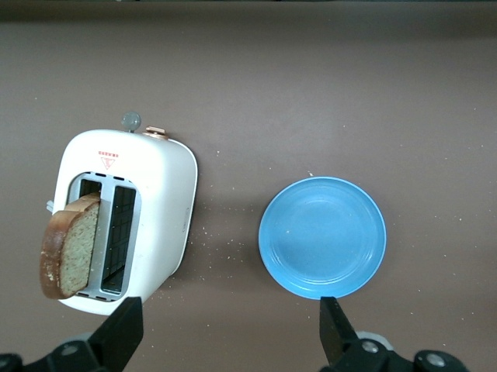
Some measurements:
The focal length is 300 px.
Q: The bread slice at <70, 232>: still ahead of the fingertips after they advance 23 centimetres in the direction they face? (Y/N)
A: N
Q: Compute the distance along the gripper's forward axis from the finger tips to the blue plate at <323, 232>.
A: 32.4 centimetres
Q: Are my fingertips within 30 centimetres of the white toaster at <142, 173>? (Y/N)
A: Y
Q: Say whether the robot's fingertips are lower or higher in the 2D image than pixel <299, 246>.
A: Lower
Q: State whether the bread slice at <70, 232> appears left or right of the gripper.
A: Left
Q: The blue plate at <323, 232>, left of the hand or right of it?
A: Right
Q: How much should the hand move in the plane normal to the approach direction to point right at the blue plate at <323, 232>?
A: Right 12.7 centimetres and down 3.6 centimetres
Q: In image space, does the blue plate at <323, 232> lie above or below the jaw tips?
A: Above
